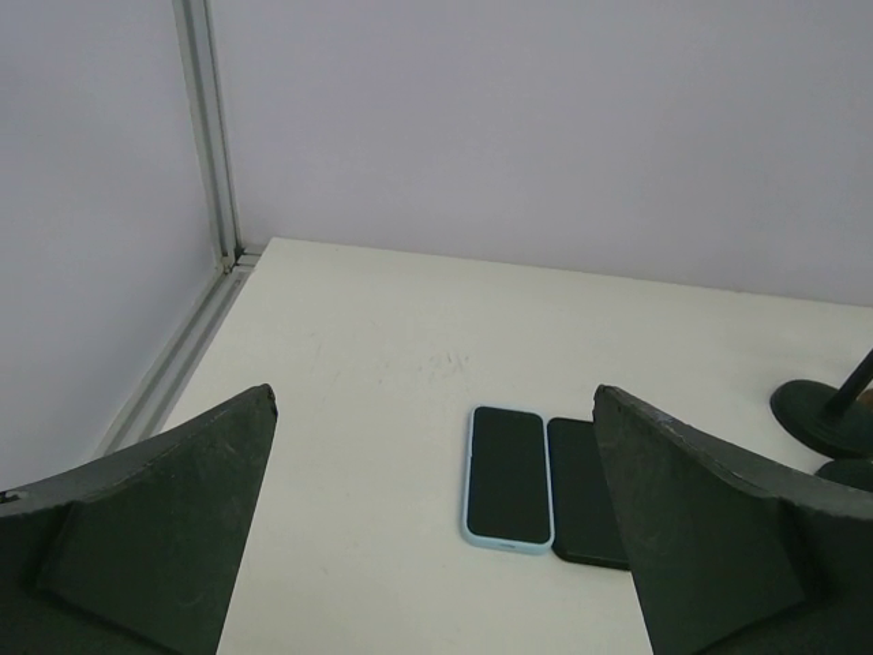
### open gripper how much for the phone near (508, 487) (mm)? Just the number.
75

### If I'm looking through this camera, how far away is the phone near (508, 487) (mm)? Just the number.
466

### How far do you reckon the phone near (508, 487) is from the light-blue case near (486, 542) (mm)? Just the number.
55

